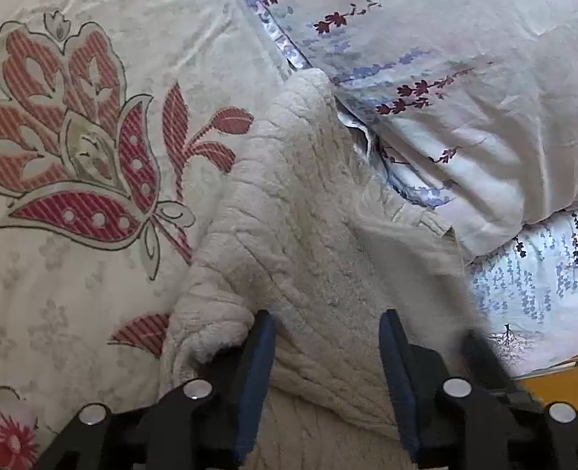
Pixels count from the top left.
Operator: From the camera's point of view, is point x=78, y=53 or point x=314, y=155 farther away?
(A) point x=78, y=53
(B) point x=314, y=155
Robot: B
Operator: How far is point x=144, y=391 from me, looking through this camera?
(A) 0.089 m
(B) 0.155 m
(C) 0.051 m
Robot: A
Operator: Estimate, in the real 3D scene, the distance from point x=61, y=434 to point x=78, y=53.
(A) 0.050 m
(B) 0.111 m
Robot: B
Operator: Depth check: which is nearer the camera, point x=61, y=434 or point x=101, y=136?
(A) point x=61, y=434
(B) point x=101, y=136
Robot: A
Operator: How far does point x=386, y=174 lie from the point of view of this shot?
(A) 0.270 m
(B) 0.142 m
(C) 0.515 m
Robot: A
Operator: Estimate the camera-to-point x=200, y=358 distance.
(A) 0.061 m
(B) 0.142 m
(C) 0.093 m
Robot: C
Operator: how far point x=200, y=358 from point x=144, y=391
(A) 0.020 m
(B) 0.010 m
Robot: A
